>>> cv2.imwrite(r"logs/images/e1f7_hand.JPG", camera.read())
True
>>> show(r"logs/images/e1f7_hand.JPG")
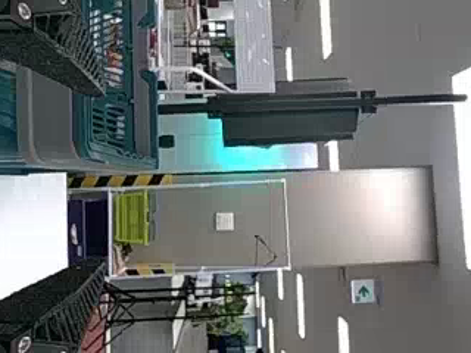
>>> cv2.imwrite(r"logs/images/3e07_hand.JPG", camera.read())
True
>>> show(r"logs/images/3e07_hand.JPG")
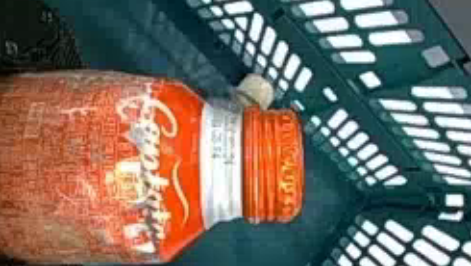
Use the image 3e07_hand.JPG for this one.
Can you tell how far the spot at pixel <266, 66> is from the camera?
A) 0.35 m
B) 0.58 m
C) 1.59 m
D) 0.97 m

A) 0.35 m

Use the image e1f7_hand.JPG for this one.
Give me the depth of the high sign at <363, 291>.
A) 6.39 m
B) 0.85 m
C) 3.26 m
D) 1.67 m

C) 3.26 m

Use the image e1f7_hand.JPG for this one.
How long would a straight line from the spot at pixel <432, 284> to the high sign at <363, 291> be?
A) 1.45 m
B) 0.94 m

B) 0.94 m

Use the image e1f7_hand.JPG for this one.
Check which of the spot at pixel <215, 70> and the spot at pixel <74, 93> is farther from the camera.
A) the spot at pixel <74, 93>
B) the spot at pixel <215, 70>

B) the spot at pixel <215, 70>

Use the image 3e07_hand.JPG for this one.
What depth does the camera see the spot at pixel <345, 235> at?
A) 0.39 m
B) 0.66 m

A) 0.39 m

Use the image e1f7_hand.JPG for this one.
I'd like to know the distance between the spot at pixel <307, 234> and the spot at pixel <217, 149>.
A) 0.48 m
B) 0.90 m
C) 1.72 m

B) 0.90 m

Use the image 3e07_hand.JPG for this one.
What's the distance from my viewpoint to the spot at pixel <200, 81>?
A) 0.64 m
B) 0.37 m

B) 0.37 m

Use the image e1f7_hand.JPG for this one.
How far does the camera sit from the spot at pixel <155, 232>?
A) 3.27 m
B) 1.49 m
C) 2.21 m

C) 2.21 m

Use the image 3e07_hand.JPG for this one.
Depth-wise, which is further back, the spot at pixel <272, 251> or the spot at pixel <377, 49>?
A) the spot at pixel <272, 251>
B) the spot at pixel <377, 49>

A) the spot at pixel <272, 251>

